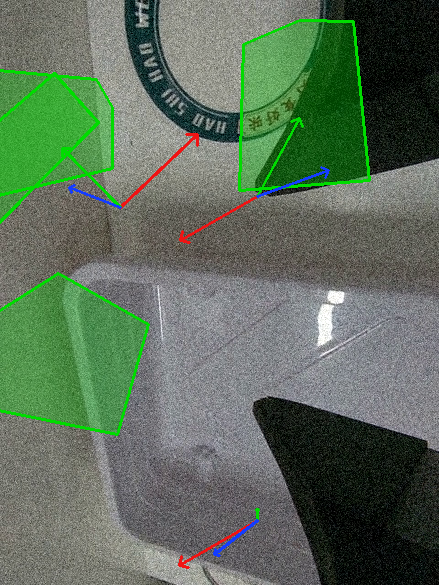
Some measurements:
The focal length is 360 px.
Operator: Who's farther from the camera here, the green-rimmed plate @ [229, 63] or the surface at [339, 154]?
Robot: the green-rimmed plate @ [229, 63]
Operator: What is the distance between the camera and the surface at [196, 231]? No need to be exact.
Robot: 37 centimeters
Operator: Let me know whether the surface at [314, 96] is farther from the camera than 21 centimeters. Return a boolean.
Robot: false
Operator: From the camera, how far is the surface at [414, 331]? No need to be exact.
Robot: 35 centimeters
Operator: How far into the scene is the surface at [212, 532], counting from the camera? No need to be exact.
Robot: 45 centimeters
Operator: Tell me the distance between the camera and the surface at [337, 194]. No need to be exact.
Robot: 32 centimeters
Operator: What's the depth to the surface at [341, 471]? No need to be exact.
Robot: 9 centimeters
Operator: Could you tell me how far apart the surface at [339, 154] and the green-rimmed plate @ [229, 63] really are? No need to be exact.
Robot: 24 centimeters
